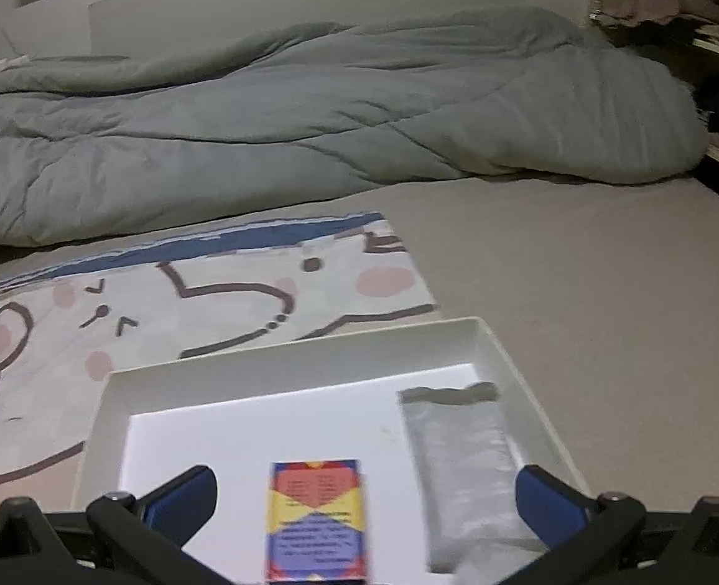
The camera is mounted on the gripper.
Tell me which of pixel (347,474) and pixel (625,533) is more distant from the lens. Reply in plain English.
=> Pixel (347,474) sits farther back.
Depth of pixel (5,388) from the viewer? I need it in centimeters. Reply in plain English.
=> Maybe 37.9 centimeters.
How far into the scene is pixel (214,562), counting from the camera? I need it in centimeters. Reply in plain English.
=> About 25.6 centimeters.
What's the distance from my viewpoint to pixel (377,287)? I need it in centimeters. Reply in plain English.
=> 50.1 centimeters or so.
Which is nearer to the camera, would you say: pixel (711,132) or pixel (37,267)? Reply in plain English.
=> It looks like pixel (37,267) is nearer.
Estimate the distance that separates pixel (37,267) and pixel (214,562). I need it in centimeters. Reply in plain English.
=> They're about 59.0 centimeters apart.
